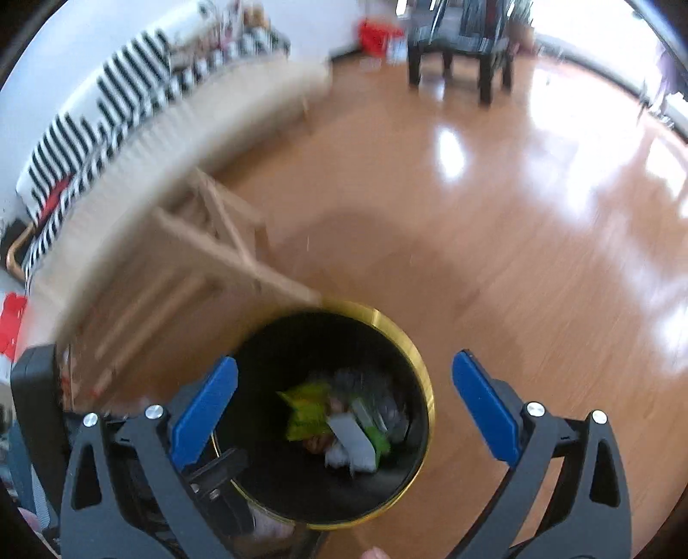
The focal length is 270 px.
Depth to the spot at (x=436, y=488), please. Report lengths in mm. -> The depth is 339 millimeters.
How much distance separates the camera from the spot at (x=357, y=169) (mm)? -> I'd say 759 millimeters.
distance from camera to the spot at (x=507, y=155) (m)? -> Its depth is about 0.645 meters.
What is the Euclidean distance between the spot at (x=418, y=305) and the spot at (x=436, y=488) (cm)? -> Best guess: 36.4 centimeters.
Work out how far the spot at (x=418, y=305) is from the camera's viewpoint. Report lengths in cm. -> I'd estimate 51.9 centimeters.
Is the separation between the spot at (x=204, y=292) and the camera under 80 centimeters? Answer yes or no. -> Yes
